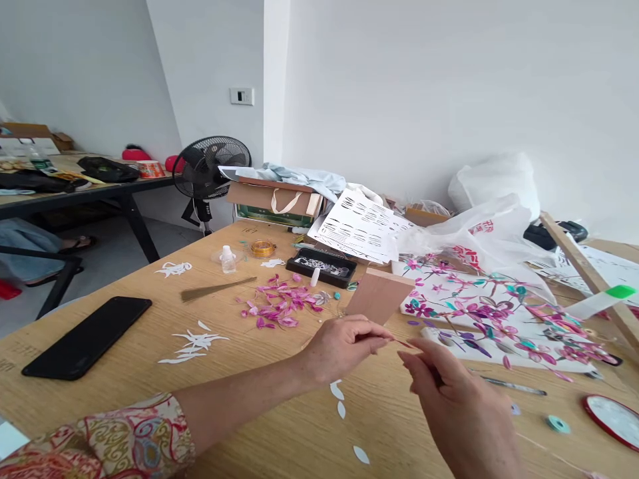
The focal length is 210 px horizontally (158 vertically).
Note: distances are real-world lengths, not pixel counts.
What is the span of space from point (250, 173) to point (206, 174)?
0.43 metres

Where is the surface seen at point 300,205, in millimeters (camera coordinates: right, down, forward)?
(-61, -142, 639)

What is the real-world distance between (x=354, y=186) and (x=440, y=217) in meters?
0.33

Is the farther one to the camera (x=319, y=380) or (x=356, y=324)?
(x=356, y=324)

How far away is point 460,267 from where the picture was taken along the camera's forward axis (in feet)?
2.16

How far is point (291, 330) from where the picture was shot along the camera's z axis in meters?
0.37

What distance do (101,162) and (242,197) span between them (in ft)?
3.18

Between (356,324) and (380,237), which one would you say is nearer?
(356,324)

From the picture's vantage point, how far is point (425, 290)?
512 mm

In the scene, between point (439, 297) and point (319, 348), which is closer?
point (319, 348)

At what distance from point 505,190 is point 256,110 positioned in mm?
1087

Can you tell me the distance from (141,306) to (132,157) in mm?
1539

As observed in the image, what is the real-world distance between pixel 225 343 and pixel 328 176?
2.030 feet

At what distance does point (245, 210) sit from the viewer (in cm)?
75.7

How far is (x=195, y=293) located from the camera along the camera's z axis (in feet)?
1.36

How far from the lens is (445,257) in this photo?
27.54 inches

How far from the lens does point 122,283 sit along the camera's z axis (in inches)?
16.21

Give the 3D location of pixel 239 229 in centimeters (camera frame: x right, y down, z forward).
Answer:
(-28.1, -4.7, 69.6)

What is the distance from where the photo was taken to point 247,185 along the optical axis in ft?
2.09

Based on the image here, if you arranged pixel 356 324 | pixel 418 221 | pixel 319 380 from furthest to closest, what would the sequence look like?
pixel 418 221 → pixel 356 324 → pixel 319 380

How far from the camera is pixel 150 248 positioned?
124.4cm

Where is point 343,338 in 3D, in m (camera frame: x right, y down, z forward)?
(0.025, 0.140, 0.228)

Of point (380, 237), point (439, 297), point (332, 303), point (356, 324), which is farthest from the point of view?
point (380, 237)
